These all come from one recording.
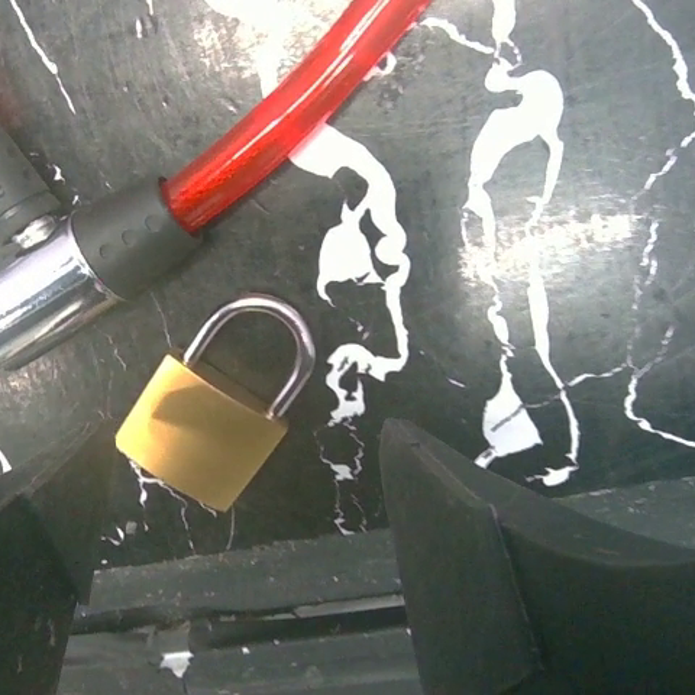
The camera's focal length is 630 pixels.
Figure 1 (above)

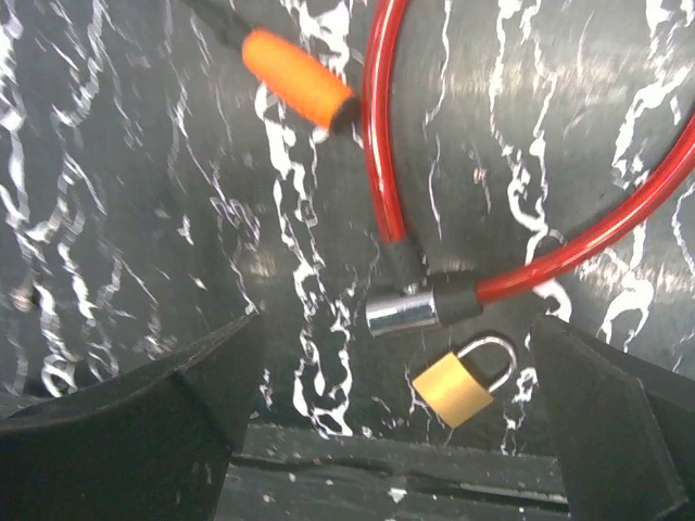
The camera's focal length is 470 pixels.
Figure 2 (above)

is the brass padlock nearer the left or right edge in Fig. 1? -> left
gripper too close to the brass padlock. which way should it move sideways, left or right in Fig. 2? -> left
